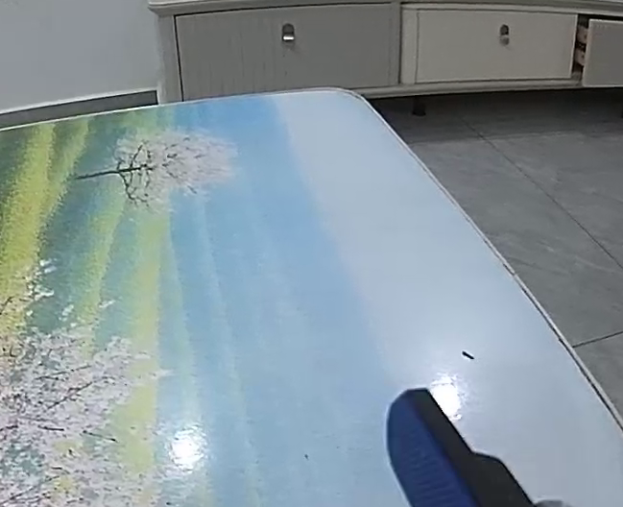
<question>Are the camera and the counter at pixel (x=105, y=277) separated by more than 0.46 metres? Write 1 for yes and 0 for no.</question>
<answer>0</answer>
